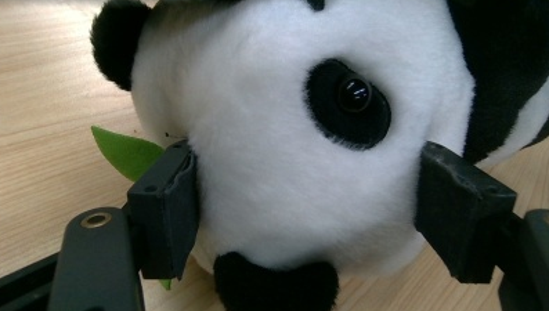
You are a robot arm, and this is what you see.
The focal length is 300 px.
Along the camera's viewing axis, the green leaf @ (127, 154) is 4.5in out.
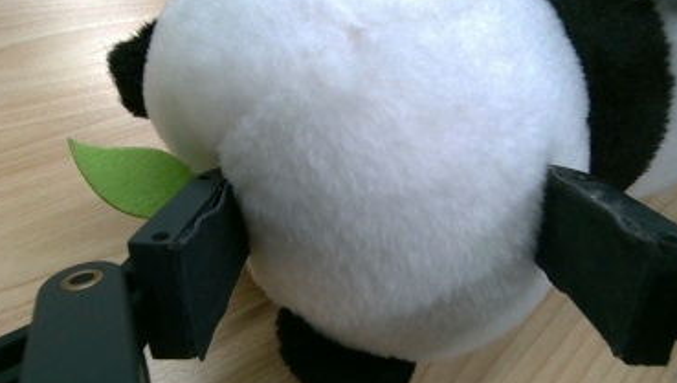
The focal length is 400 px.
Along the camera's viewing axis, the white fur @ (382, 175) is 3.3in out.
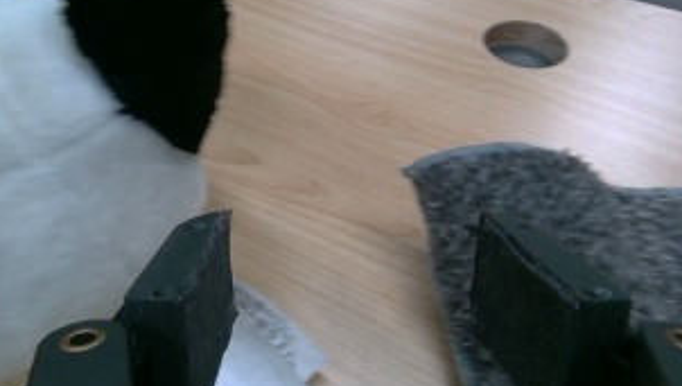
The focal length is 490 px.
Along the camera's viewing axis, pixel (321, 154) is 9.5in out.
